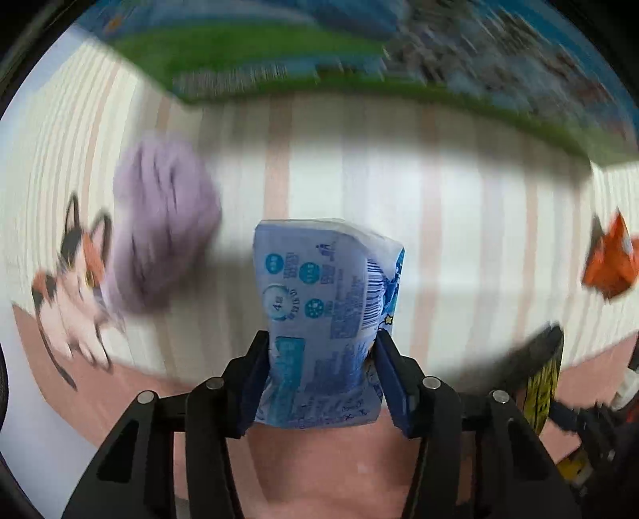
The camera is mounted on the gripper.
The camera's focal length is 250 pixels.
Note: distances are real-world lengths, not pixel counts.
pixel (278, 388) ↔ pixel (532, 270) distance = 21.4 cm
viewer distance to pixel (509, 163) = 13.8 cm
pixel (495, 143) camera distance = 13.6 cm
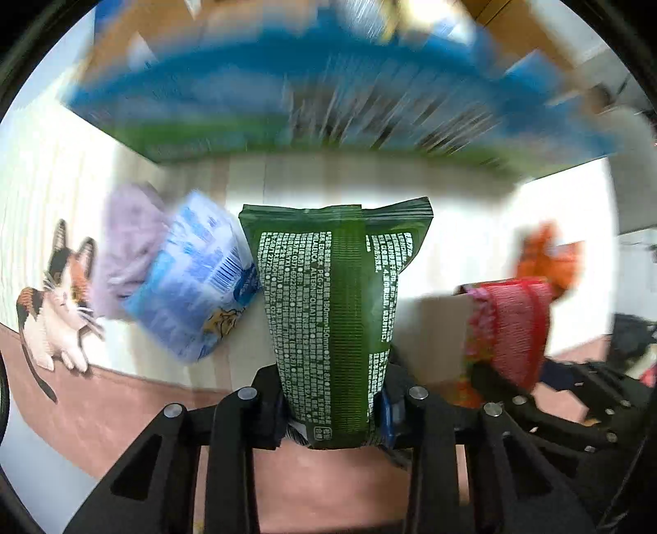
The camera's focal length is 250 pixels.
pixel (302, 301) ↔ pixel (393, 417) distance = 4.6 cm
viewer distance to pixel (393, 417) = 6.8 cm
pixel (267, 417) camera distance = 7.0 cm
